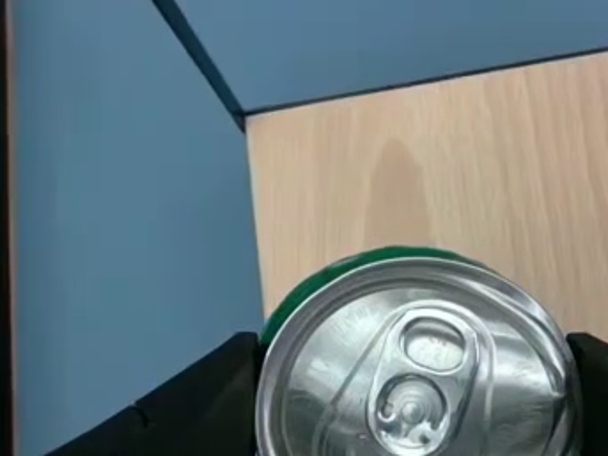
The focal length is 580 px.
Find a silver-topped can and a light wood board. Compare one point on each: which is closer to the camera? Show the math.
Silver-topped can: at (420, 396), depth ≈ 9.1 cm
Light wood board: at (555, 167), depth ≈ 21.9 cm
Depths: 9.1 < 21.9
Closer to the camera: silver-topped can
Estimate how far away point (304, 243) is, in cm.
22.4
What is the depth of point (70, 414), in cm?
26.8
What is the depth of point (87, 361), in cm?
27.2
